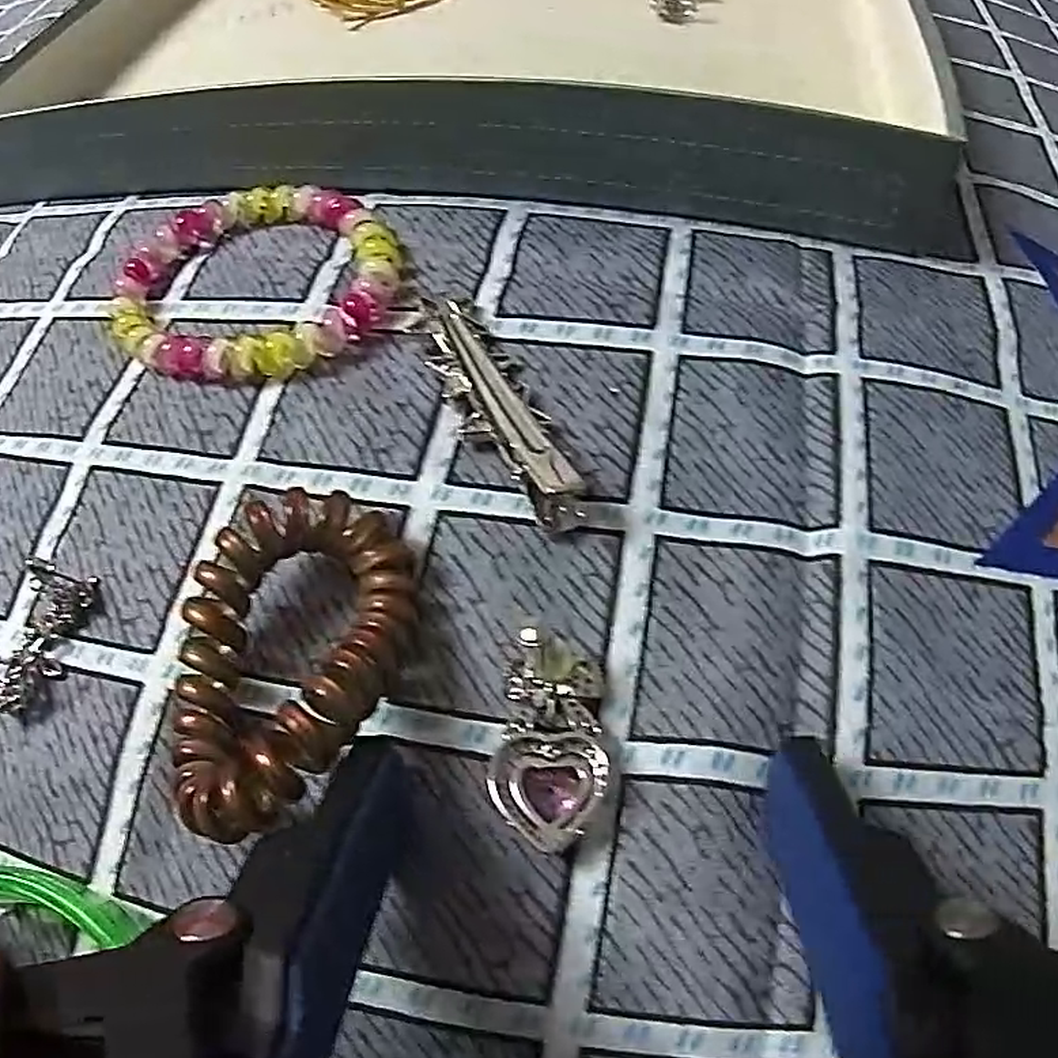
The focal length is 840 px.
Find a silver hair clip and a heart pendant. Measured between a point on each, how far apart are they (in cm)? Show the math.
Silver hair clip: at (63, 599), depth ~ 13.9 cm
Heart pendant: at (547, 777), depth ~ 12.6 cm
Difference across the image ~ 9.8 cm
Depth difference = 13.9 - 12.6 = 1.3 cm
Straight-line distance = sqrt(difference across the image**2 + depth difference**2) = sqrt(9.8**2 + 1.3**2) = 9.9 cm
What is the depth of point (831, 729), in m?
0.131
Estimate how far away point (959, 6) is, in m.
0.279
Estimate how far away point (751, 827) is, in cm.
12.3
